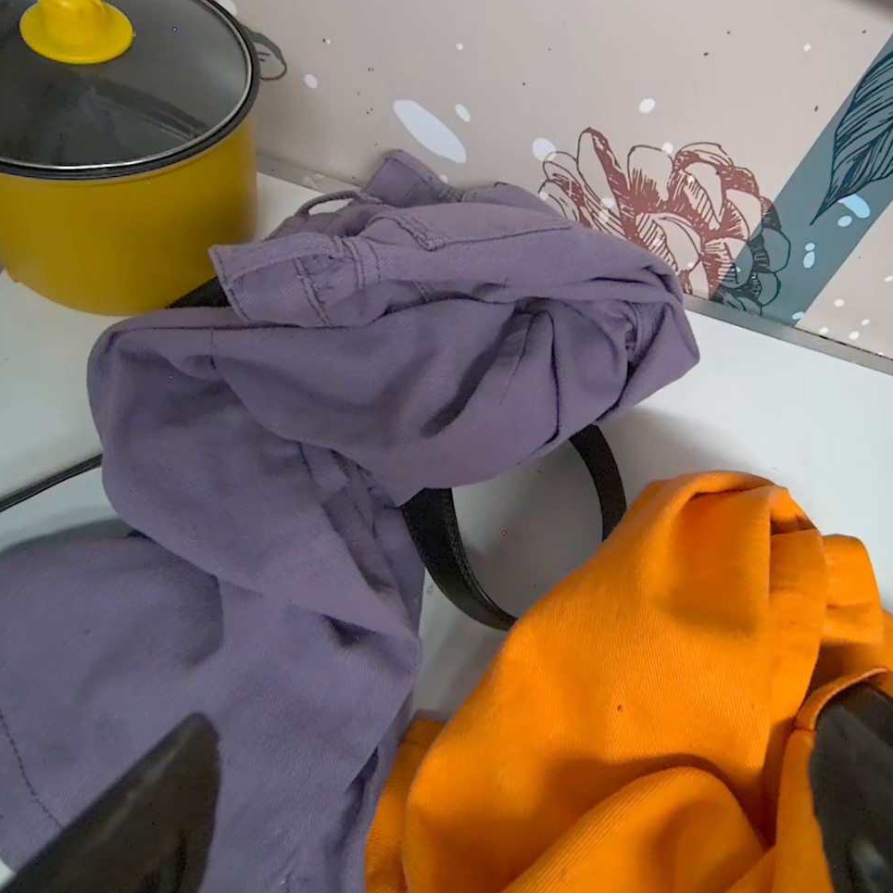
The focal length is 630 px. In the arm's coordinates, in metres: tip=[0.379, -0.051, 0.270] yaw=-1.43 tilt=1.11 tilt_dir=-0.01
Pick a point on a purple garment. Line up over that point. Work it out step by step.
Purple garment: at (437, 327)
Spot straight below the gripper: (363, 820)
Error right in the image ≈ 0.004 m
Error up in the image ≈ 0.197 m
Image right, in the arm's axes = (cos(yaw), sin(yaw)) = (cos(-1.43), sin(-1.43)) = (0.140, -0.990)
Image up, in the arm's axes = (-sin(yaw), cos(yaw)) = (0.990, 0.140)
Move = error right · image right + error up · image up = 0.004 · (0.140, -0.990) + 0.197 · (0.990, 0.140) = (0.196, 0.024) m
Goal = tip + move = (0.379, -0.051) + (0.196, 0.024) = (0.575, -0.027) m
Length of the move = √(0.196² + 0.024²) = 0.197 m
Lined up before the move (within 0.02 m)? 0.197 ≥ 0.02, so no
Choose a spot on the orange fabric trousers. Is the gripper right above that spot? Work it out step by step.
Orange fabric trousers: at (598, 818)
Spot straight below the gripper: (363, 820)
Error right in the image ≈ 0.079 m
Error up in the image ≈ -0.002 m
Image right, in the arm's axes = (cos(yaw), sin(yaw)) = (cos(-1.43), sin(-1.43)) = (0.140, -0.990)
Image up, in the arm's axes = (-sin(yaw), cos(yaw)) = (0.990, 0.140)
Move = error right · image right + error up · image up = 0.079 · (0.140, -0.990) + (-0.002) · (0.990, 0.140) = (0.009, -0.078) m
Goal = tip + move = (0.379, -0.051) + (0.009, -0.078) = (0.388, -0.129) m
Length of the move = √(0.009² + (-0.078)²) = 0.079 m
Lined up (within 0.02 m)? 0.079 ≥ 0.02, so no
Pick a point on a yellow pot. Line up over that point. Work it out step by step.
Yellow pot: at (73, 77)
Spot straight below the gripper: (363, 820)
Error right in the image ≈ -0.193 m
Error up in the image ≈ 0.291 m
Image right, in the arm's axes = (cos(yaw), sin(yaw)) = (cos(-1.43), sin(-1.43)) = (0.140, -0.990)
Image up, in the arm's axes = (-sin(yaw), cos(yaw)) = (0.990, 0.140)
Move = error right · image right + error up · image up = -0.193 · (0.140, -0.990) + 0.291 · (0.990, 0.140) = (0.261, 0.232) m
Goal = tip + move = (0.379, -0.051) + (0.261, 0.232) = (0.640, 0.181) m
Length of the move = √(0.261² + 0.232²) = 0.349 m
Lined up before the move (within 0.02 m)? 0.349 ≥ 0.02, so no
